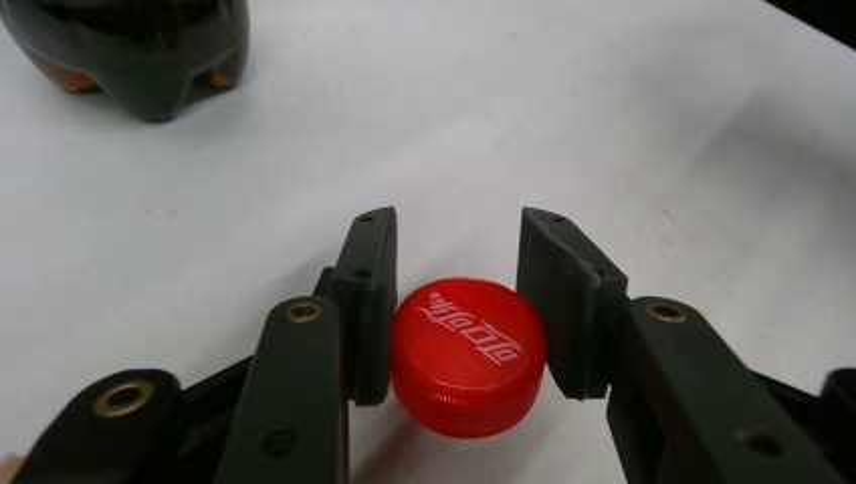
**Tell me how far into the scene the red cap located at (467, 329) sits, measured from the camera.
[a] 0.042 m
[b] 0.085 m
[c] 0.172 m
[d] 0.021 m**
[b] 0.085 m

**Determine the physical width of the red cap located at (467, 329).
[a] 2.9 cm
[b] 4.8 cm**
[a] 2.9 cm

